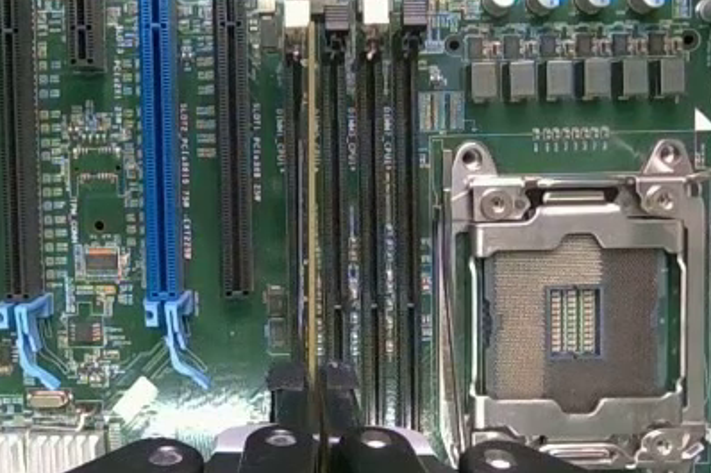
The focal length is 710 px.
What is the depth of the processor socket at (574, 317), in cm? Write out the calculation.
Physical span ≈ 7.6 cm
Edge pixels: (441, 320), (703, 316)
Apparent span = sqrt((703 - 441)^2 + (320 - 316)^2) = 262 px
Distance = focal length * physical span / apparent span = 710 * 7.6 / 262 = 20.6 cm
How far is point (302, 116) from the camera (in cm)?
19.8
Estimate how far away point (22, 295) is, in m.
0.197
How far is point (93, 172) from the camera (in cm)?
20.3
